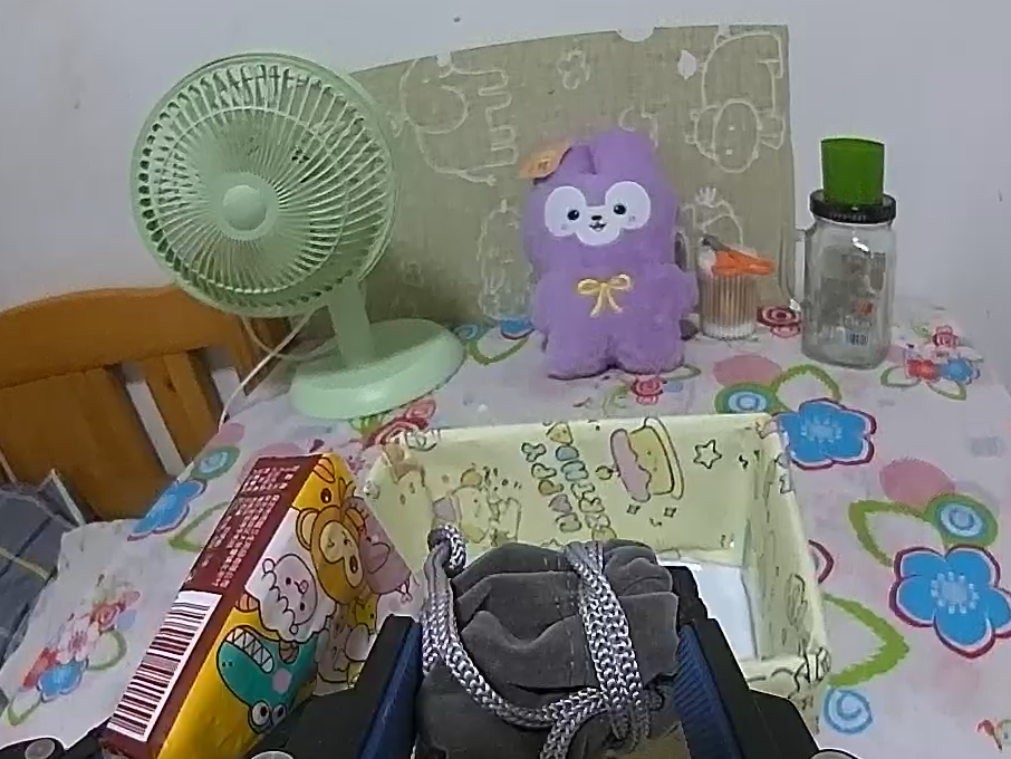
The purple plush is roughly 0.122 m across.
